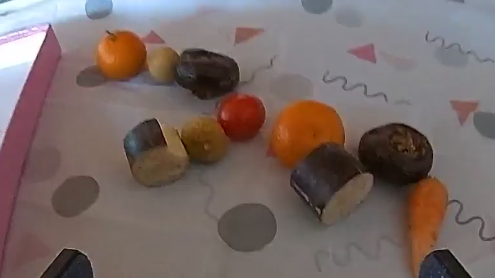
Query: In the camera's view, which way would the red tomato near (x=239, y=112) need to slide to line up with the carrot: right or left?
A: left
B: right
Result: B: right
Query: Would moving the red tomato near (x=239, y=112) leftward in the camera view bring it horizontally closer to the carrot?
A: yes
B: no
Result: B: no
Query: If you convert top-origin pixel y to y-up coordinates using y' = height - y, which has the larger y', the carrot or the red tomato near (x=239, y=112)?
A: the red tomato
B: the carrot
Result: A: the red tomato
